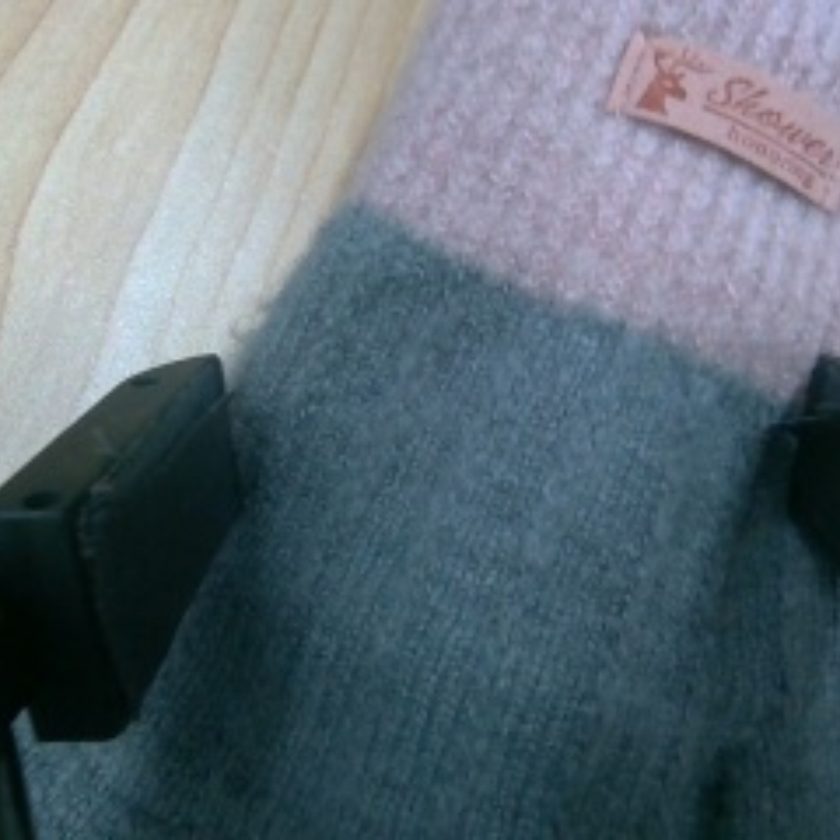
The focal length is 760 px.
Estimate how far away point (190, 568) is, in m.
0.08
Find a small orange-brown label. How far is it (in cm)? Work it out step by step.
Pixel: (684, 89)
Endpoints: (722, 149), (757, 72)
Apparent span = √((757 - 722)² + (149 - 72)²) = 85 px
Actual span ≈ 1.0 cm
Distance = focal length · actual span / apparent span = 760 · 1.0 / 85 = 8.9 cm
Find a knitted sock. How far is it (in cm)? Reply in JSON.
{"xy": [523, 638], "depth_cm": 8.2}
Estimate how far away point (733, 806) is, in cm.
8.2
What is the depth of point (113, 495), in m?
0.07
